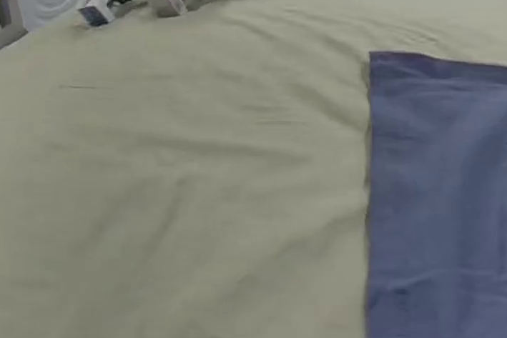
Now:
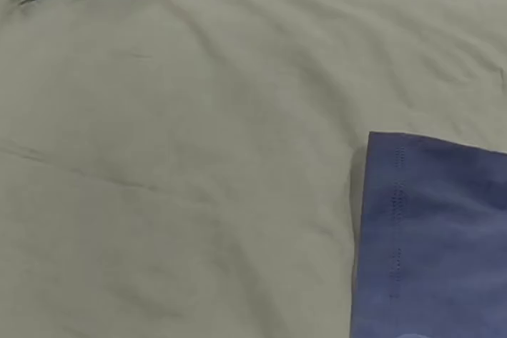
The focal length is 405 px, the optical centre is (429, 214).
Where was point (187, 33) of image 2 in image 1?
[247, 32]
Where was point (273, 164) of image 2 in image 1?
[321, 70]
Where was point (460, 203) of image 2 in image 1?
[418, 75]
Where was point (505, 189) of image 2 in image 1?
[441, 72]
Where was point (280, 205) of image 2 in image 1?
[328, 80]
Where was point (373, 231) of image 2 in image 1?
[377, 83]
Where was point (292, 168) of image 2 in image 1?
[331, 70]
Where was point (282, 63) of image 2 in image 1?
[313, 40]
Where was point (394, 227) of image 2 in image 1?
[387, 82]
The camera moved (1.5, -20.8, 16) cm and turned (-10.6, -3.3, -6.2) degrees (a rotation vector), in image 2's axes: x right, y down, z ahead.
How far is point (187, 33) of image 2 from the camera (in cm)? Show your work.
Same point in image 1: (247, 32)
Lens distortion: too large to triangulate
Estimated depth ≈ 28.3 cm
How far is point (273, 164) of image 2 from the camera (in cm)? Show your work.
Same point in image 1: (321, 70)
Lens distortion: too large to triangulate
Estimated depth ≈ 21.2 cm
